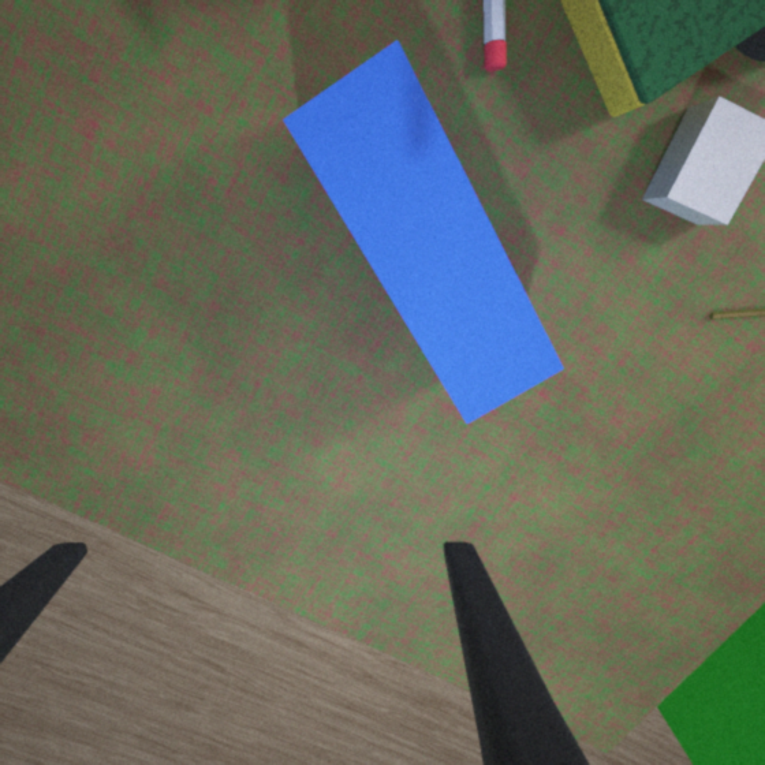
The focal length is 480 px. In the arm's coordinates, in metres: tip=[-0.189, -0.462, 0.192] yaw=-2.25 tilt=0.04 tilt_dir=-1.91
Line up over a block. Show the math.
Block: pixel (425, 231)
Where the gripper would land: (320, 353)
Error right in the image ~ 0.050 m
Error up in the image ~ 0.070 m
Image right, in the arm's axes = (cos(yaw), sin(yaw)) = (cos(-2.25), sin(-2.25)) = (-0.628, -0.778)
Image up, in the arm's axes = (-sin(yaw), cos(yaw)) = (0.778, -0.628)
Move = error right * image right + error up * image up = 0.050 * (-0.628, -0.778) + 0.070 * (0.778, -0.628) = (0.023, -0.083) m
Target = tip + move = (-0.189, -0.462) + (0.023, -0.083) = (-0.166, -0.545) m
Length of the move = sqrt(0.023**2 + (-0.083)**2) = 0.086 m
Lined up already (within 0.02 m)? 0.086 >= 0.02, so no
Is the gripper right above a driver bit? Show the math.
Driver bit: pixel (736, 313)
Where the gripper would land: (320, 353)
Error right in the image ~ 0.249 m
Error up in the image ~ 0.025 m
Image right, in the arm's axes = (cos(yaw), sin(yaw)) = (cos(-2.25), sin(-2.25)) = (-0.628, -0.778)
Image up, in the arm's axes = (-sin(yaw), cos(yaw)) = (0.778, -0.628)
Move = error right * image right + error up * image up = 0.249 * (-0.628, -0.778) + 0.025 * (0.778, -0.628) = (-0.137, -0.209) m
Target = tip + move = (-0.189, -0.462) + (-0.137, -0.209) = (-0.326, -0.671) m
Length of the move = sqrt((-0.137)**2 + (-0.209)**2) = 0.250 m
Lined up (within 0.02 m)? 0.250 >= 0.02, so no
